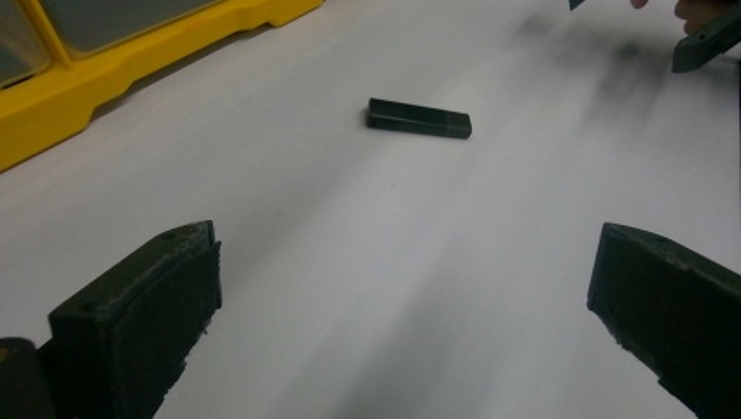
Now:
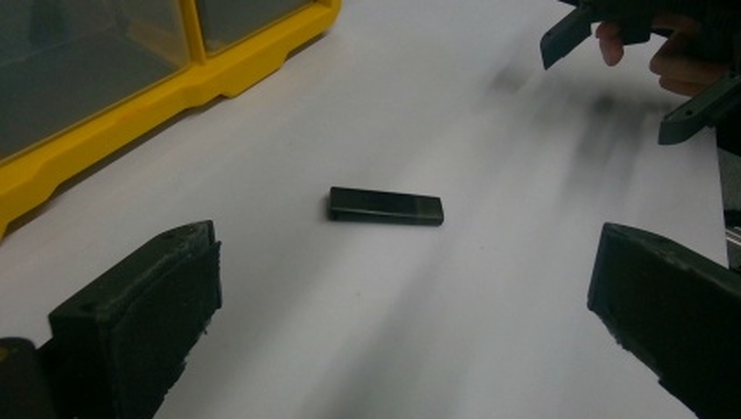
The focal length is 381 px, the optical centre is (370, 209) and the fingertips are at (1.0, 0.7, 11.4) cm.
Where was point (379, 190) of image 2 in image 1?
[413, 104]
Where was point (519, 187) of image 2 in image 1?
[543, 114]
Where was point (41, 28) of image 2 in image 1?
out of view
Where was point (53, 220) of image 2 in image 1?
[129, 111]
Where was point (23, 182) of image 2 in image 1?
[107, 70]
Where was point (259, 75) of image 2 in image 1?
[302, 10]
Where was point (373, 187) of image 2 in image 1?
[407, 101]
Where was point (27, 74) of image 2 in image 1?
out of view
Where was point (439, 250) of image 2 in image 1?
[466, 162]
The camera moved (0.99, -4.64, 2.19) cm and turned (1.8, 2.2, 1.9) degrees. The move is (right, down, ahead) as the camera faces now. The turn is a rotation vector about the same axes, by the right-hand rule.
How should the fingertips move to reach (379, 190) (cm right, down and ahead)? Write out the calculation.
Match in image 1: (413, 104)
Lens distortion: small
Corrected for the turn = (413, 104) rotated by (-1.8, -2.2, -1.9) degrees = (395, 116)
Shift in y = 116 - 190 = -74 px
Pixels from centre = 116 - 209 = -93 px
Depth = (focal length * move down - pixels from centre * move ahead) / shift = (381 * (-4.64) - (-93) * 2.19) / (-74) = (-1767.84 - (-203.67)) / (-74) = -1564.17 / (-74) = 21.1 cm
Right of the camera = (x - centre x) * depth / focal length = (379 - 370) * 21.1 / 381 = 0.5 cm
Down from the camera = (y - centre y) * depth / focal length = (190 - 209) * 21.1 / 381 = -1.1 cm
From the fingertips = (right, down, depth) - fingertips = (0.5, -1.1, 21.1) - (1.0, 0.7, 11.4) = (-0.5, -1.8, 9.7) cm
Between the fingers? no
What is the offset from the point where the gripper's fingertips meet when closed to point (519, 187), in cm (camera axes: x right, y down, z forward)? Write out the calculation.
Match in image 1: (543, 114)
Lens distortion: small
Corrected for the turn = (543, 114) rotated by (-1.8, -2.2, -1.9) degrees = (521, 123)
Shift in y = 123 - 187 = -64 px
Pixels from centre = 123 - 209 = -86 px
Depth = (focal length * move down - pixels from centre * move ahead) / shift = (381 * (-4.64) - (-86) * 2.19) / (-64) = (-1767.84 - (-188.34)) / (-64) = -1579.5 / (-64) = 24.7 cm
Right of the camera = (x - centre x) * depth / focal length = (519 - 370) * 24.7 / 381 = 9.7 cm
Down from the camera = (y - centre y) * depth / focal length = (187 - 209) * 24.7 / 381 = -1.4 cm
From the fingertips = (right, down, depth) - fingertips = (9.7, -1.4, 24.7) - (1.0, 0.7, 11.4) = (8.7, -2.1, 13.3) cm
Between the fingers? no
